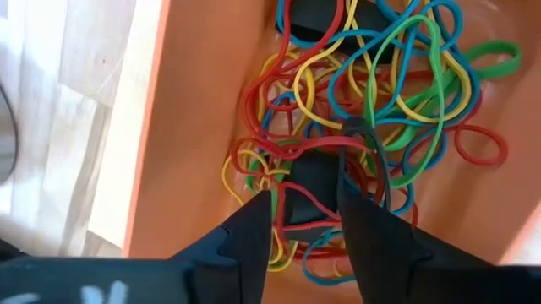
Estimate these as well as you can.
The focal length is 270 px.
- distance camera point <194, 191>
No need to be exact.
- approx. 136 millimetres
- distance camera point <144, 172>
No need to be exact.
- approx. 95 millimetres
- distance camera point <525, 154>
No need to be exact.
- approx. 111 millimetres
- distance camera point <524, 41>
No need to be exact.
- approx. 120 millimetres
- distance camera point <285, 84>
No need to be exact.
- approx. 146 millimetres
